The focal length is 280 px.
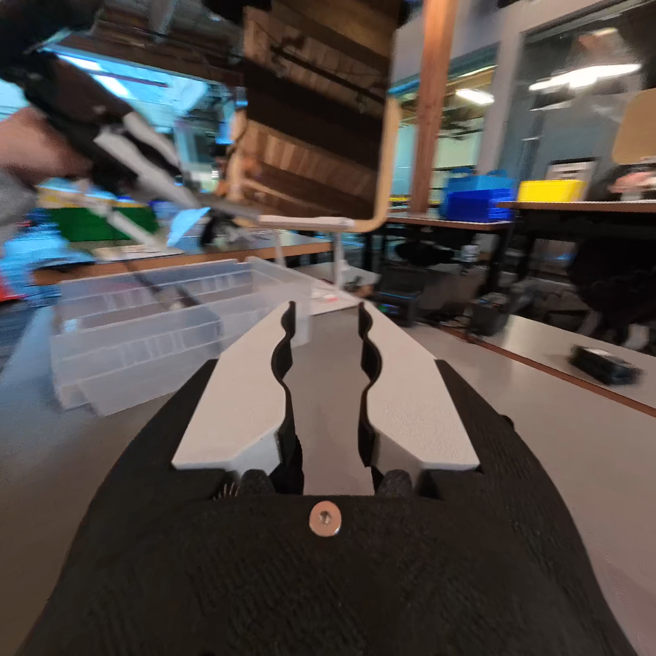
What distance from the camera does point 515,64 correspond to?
2.919m

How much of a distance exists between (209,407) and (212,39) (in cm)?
700.3

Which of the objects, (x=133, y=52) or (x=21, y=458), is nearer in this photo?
(x=21, y=458)

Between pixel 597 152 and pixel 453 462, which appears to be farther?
pixel 597 152

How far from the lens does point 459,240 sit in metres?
1.754

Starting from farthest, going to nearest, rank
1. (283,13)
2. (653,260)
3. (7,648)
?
1. (653,260)
2. (283,13)
3. (7,648)

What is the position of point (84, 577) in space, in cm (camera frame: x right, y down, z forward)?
(-4.1, 4.2, 4.6)

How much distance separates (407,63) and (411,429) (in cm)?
525.2

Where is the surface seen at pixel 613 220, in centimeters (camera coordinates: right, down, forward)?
(124.7, -47.0, 120.1)

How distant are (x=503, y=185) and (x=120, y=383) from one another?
2.328m

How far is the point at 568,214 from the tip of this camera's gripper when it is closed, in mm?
1696

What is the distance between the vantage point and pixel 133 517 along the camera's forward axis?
54mm

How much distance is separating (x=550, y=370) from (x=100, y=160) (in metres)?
0.564

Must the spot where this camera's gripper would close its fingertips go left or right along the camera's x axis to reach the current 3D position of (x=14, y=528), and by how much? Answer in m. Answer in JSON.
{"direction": "left", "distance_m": 0.218}

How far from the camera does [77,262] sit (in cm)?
56.5

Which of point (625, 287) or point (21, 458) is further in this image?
point (625, 287)

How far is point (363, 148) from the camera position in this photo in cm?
49.4

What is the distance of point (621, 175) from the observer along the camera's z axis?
1291 millimetres

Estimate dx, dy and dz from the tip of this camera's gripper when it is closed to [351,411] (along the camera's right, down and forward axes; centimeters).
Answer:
(2.5, 10.3, 14.3)

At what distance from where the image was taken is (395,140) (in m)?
0.480

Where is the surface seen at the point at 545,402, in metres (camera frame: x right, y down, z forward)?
(0.244, 0.084, 0.309)

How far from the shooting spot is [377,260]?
283.4 cm

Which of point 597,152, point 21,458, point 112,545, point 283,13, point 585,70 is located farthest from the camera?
point 597,152

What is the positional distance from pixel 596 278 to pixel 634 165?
60.2cm

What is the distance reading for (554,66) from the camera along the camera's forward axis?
2803mm

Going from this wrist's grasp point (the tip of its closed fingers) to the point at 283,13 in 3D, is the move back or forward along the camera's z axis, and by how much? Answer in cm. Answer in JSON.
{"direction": "forward", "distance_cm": 35.0}

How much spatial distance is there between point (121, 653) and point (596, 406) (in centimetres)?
42.4
